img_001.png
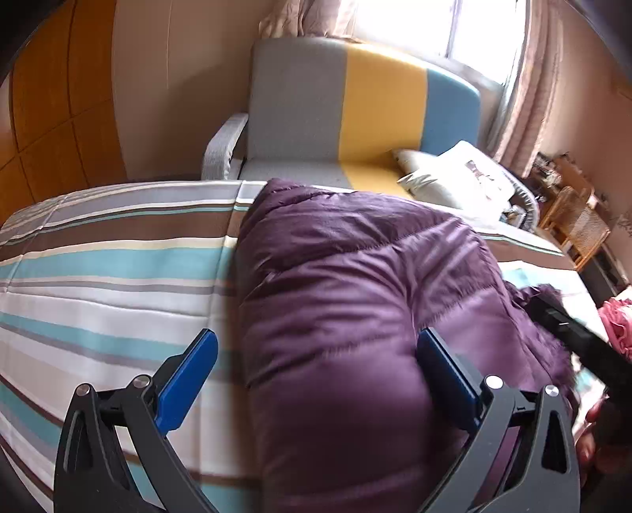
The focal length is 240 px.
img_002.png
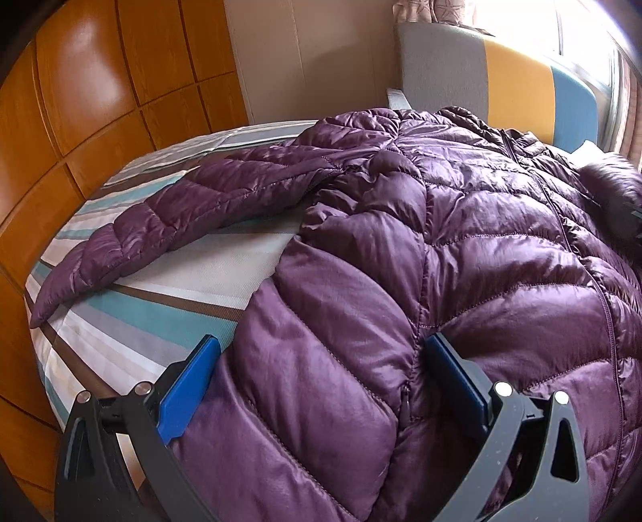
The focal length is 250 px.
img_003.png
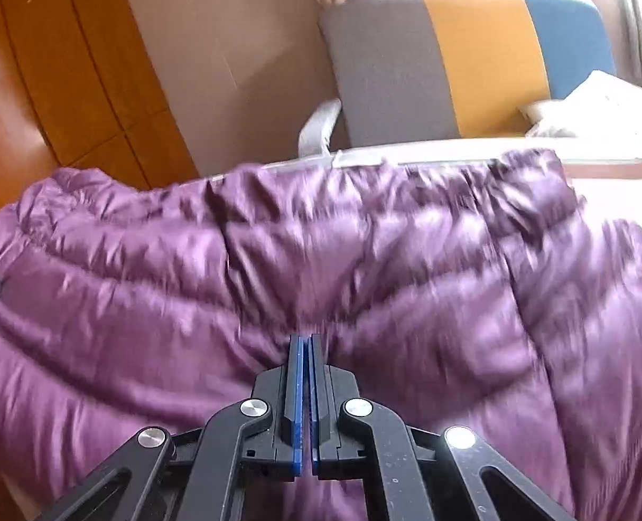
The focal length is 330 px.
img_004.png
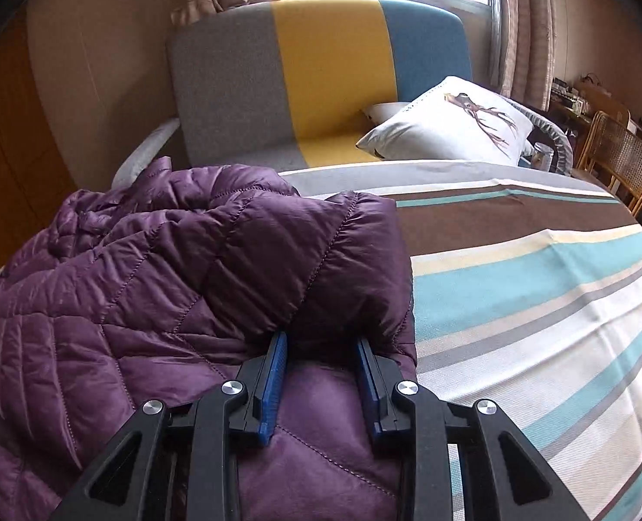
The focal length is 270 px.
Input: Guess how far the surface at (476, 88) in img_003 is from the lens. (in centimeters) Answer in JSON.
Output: {"estimate_cm": 84.1}
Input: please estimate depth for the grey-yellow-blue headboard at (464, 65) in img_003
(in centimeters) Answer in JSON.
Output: {"estimate_cm": 81.7}
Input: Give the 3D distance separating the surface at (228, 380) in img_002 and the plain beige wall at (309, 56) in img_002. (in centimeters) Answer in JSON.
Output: {"estimate_cm": 140.3}
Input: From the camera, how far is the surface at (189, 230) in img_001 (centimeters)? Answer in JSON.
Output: {"estimate_cm": 24.0}
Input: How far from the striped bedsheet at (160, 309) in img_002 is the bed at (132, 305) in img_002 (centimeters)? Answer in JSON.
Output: {"estimate_cm": 3.4}
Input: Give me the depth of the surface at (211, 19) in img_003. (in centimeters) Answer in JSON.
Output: {"estimate_cm": 110.6}
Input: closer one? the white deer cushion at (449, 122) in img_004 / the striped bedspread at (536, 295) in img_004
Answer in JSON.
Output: {"estimate": "striped bedspread"}
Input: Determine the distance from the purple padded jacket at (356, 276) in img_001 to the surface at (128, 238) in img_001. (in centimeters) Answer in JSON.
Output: {"estimate_cm": 25.8}
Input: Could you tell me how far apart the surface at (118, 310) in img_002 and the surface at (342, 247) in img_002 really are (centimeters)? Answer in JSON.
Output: {"estimate_cm": 17.9}
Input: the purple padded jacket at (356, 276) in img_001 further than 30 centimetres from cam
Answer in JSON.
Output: {"estimate": false}
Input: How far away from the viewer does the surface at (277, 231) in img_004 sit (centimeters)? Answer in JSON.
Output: {"estimate_cm": 10.7}
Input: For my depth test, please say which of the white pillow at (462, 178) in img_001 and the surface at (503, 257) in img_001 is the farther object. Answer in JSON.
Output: {"estimate": "white pillow at (462, 178) in img_001"}
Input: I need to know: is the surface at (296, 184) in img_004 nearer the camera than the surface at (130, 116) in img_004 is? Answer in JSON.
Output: {"estimate": true}
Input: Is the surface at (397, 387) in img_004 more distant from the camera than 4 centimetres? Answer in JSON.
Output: {"estimate": true}
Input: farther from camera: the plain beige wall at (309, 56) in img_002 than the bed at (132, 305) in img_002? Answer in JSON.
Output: {"estimate": true}
